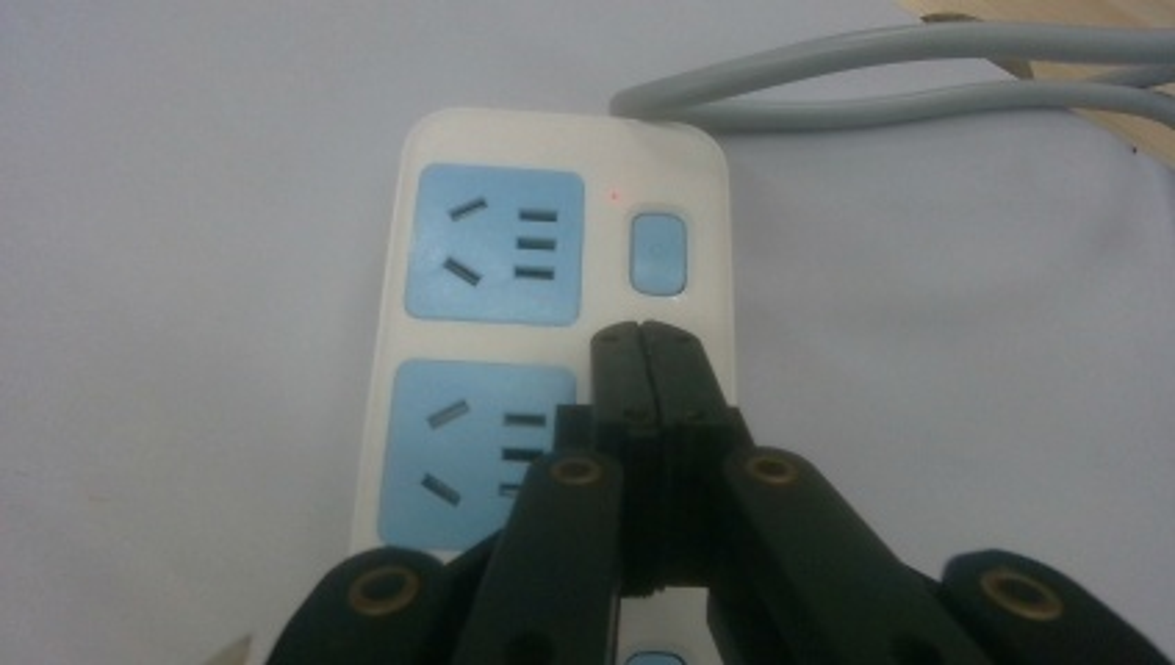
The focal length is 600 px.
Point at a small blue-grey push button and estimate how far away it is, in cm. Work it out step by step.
Pixel: (658, 250)
Opposite edges: (658, 214), (658, 295)
Size in pixels = 295 - 214 = 81 px
True size ≈ 1.8 cm
Distance = focal length * true size / size in pixels = 600 * 1.8 / 81 = 13.3 cm
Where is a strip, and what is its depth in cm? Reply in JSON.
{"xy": [555, 278], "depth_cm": 12.1}
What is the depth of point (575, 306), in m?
0.120
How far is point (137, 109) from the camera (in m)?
0.157
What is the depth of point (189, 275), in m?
0.146
